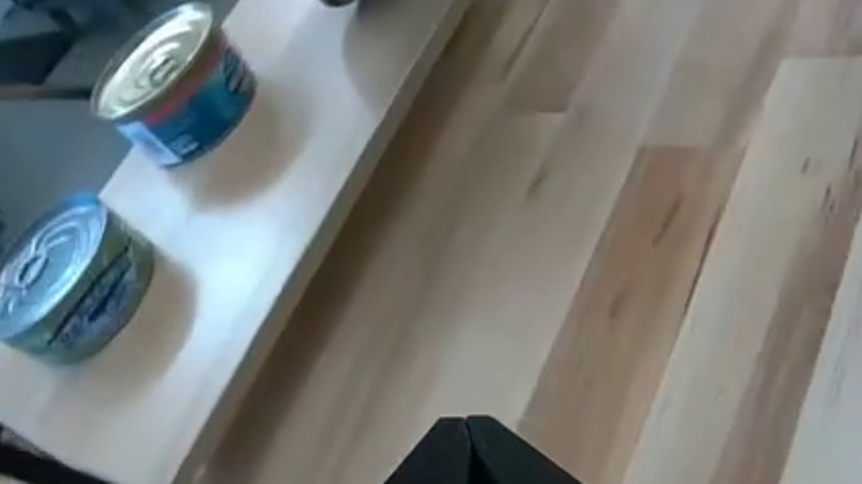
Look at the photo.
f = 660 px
The green-label tuna tin at (72, 274) has a width of 8 cm.
The vector from the lid at (154, 60) to the green-label tuna tin at (72, 274) has a length of 14 cm.
